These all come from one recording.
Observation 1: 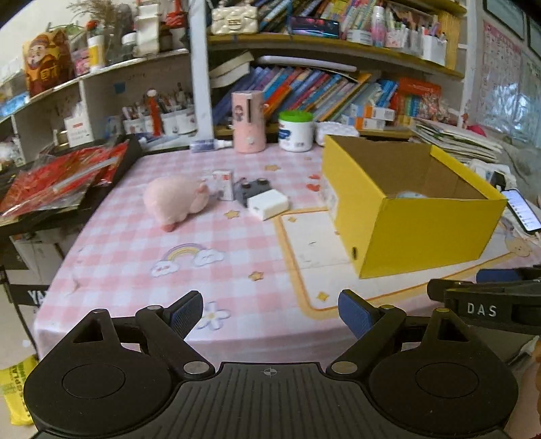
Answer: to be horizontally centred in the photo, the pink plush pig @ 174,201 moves right.
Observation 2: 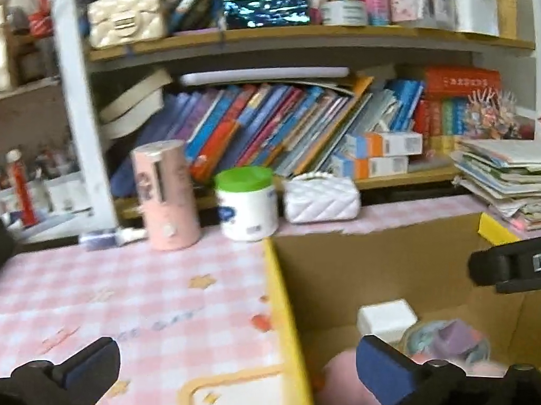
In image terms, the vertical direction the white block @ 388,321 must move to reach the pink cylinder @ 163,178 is up.
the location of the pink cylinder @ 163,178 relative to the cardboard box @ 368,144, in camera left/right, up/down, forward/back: 0.360 m left, 0.092 m down and 0.133 m back
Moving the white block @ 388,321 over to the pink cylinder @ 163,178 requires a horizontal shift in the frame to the left.
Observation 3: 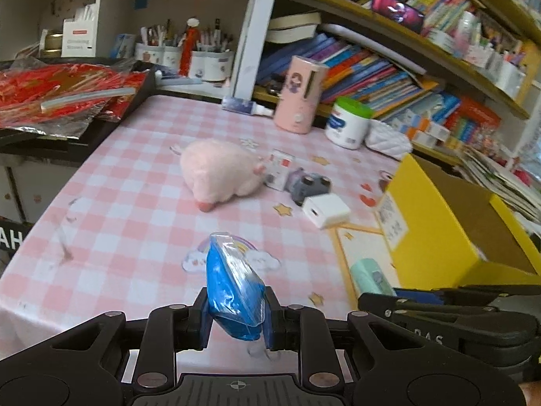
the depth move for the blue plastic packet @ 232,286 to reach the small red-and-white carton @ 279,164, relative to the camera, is farther
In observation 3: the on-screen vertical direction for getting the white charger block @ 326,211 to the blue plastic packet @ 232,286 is down
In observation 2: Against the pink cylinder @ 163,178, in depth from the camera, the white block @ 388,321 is closer.
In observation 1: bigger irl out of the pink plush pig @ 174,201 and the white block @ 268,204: the pink plush pig
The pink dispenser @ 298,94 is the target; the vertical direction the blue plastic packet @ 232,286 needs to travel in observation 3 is up.
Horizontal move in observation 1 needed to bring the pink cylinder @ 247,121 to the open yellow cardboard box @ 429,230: right.
